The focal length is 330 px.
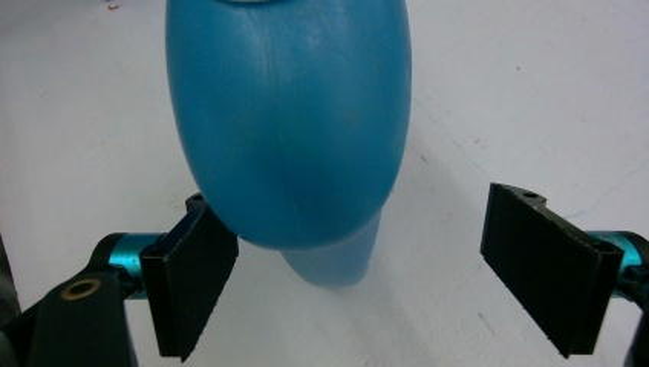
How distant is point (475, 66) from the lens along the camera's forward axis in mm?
248

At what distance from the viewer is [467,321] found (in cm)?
18.8

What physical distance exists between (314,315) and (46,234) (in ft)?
0.649

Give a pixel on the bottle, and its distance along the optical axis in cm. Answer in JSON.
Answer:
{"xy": [288, 121], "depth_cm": 5.8}

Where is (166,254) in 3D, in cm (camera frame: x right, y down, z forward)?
(-3.1, 1.4, 6.6)

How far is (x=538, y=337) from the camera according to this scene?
0.596 ft

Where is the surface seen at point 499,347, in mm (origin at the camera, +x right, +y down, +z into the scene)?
(97, 90, 181)

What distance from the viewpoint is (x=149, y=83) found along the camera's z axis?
0.271 metres

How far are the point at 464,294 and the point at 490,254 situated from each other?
4.11 inches

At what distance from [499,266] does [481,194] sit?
5.06 inches

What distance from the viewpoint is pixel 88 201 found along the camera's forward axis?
0.239 metres

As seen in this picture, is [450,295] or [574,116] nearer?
[450,295]

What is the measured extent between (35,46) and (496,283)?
41.8cm

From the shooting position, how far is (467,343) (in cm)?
18.4

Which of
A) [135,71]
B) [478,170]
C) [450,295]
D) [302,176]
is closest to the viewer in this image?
[302,176]

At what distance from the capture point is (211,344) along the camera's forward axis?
196 mm

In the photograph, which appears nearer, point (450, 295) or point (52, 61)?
point (450, 295)

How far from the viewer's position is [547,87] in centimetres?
23.6
